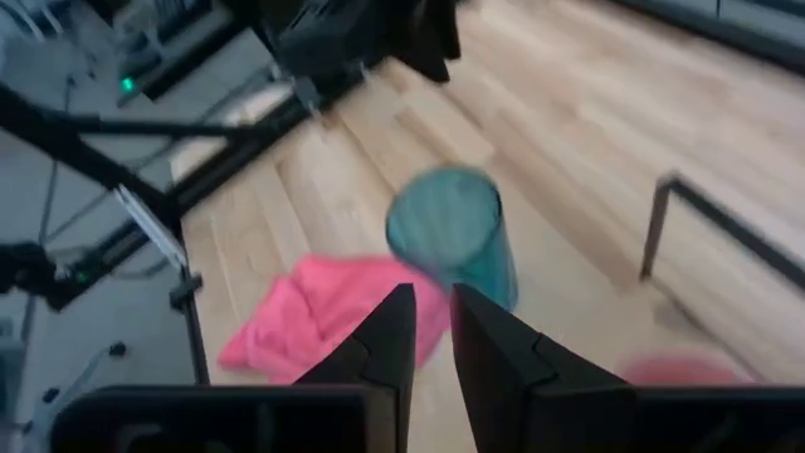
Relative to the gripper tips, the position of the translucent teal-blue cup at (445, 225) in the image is higher.
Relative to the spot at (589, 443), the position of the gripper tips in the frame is higher.
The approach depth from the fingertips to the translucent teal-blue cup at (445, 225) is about 20 centimetres.
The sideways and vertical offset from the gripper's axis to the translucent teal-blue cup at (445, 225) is 2 centimetres right and 5 centimetres down.
